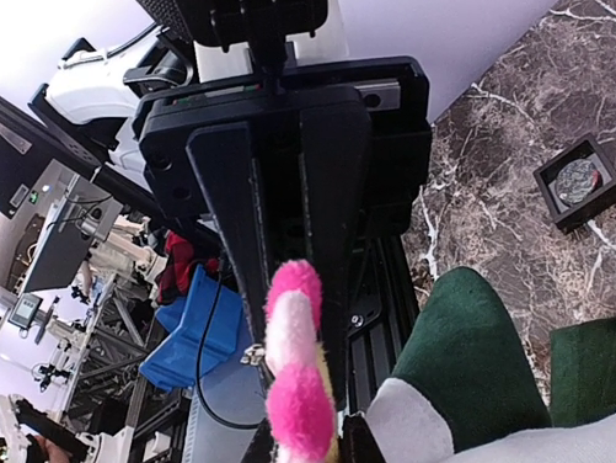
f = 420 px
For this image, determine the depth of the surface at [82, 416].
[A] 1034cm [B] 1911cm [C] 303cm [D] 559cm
C
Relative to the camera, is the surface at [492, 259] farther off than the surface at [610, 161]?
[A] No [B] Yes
B
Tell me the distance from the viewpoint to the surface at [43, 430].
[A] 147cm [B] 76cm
B
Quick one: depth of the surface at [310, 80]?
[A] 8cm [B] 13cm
B
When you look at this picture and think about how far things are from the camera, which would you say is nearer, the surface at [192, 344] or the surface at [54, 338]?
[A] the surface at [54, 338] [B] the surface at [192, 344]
B
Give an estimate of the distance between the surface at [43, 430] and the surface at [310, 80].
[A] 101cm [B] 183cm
A
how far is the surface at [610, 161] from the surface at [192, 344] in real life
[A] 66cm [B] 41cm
A
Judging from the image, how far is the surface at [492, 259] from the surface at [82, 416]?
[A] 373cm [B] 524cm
A
